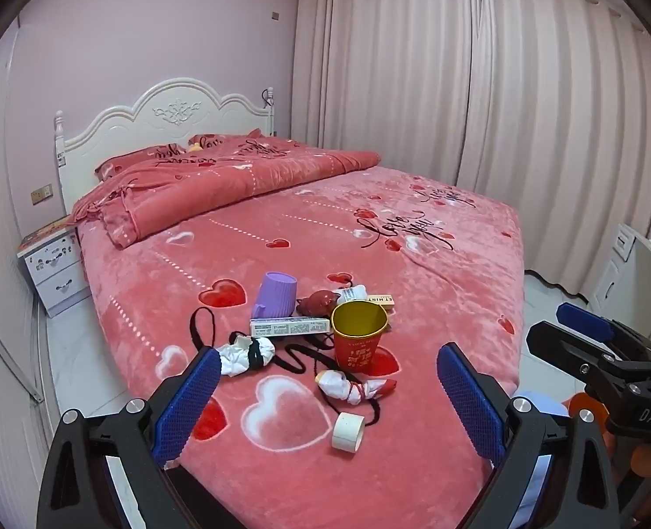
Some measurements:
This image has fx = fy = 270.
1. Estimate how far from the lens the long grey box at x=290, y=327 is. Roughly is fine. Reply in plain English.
By my estimate, the long grey box at x=290, y=327 is 36cm from the camera.
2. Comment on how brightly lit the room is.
The room is brightly and fairly evenly lit.
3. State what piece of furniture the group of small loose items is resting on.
The small items are resting on the bed.
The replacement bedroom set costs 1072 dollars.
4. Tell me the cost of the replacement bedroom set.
The replacement bedroom set costs 1072 dollars.
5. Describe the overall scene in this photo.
A bedroom has a bed with pink, heart-patterned bedding and a white carved headboard, with pale curtains behind it. Cups, a small box, a white roll and other small items are gathered on the bed. Black gripper arms with blue pads reach in from the lower edges of the view.
